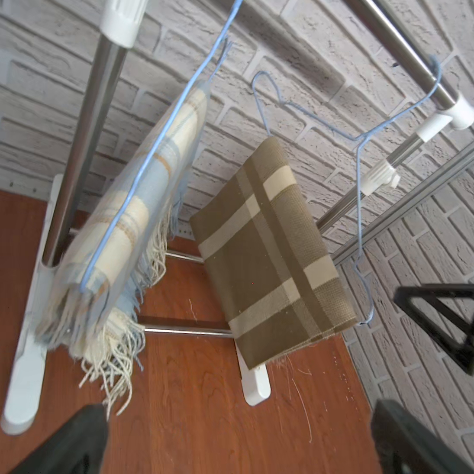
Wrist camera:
Input: Is it a move to the right to line the TCP up with the plaid scarf @ column 269, row 268? Reply YES or NO.
Output: YES
Input: How much more forward travel do the fingers need to be level with the plaid scarf @ column 269, row 268?
Output: 32.5 cm.
